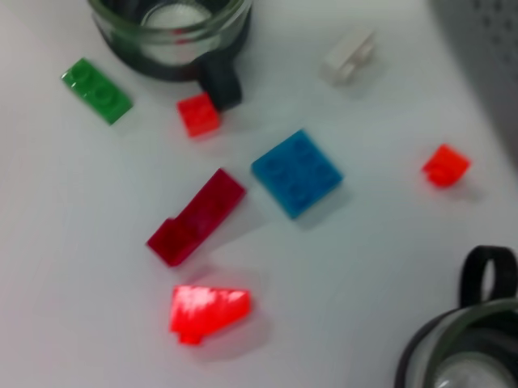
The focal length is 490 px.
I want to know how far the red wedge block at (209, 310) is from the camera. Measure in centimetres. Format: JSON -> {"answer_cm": 20.5}
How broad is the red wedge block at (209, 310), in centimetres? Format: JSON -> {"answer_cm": 1.9}
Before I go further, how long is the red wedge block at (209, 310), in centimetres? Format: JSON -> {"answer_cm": 2.9}
